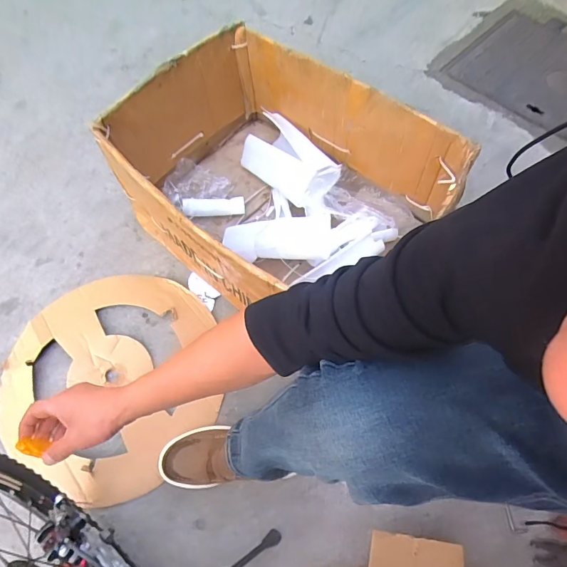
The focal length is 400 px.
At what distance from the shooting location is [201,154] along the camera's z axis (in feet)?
3.644

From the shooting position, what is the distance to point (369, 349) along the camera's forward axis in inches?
13.93

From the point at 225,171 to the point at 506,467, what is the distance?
949 mm

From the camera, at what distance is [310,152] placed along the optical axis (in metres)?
0.968

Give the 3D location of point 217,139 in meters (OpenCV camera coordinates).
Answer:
(-0.180, -0.395, 1.109)

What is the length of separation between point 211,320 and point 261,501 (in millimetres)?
385

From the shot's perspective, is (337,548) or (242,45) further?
(242,45)

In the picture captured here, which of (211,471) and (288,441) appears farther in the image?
(211,471)

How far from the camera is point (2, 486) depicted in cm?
60.4

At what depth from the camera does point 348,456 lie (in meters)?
0.332

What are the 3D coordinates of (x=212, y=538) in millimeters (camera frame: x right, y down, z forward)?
(-131, 469, 746)

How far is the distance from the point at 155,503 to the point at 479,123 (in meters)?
1.186

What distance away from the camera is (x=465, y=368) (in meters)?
0.369

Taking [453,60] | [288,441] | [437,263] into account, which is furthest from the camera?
[453,60]

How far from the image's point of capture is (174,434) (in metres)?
0.834

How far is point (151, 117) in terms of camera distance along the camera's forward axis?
0.874m

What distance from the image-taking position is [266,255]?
2.865ft

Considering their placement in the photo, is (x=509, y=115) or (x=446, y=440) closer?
(x=446, y=440)

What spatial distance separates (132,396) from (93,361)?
0.453 metres

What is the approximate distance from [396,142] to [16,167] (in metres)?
1.025

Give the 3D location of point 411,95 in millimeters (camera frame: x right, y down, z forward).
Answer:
(355, -522, 1123)

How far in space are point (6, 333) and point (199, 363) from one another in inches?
28.51

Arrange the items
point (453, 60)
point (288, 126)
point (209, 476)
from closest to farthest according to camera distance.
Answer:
1. point (209, 476)
2. point (288, 126)
3. point (453, 60)
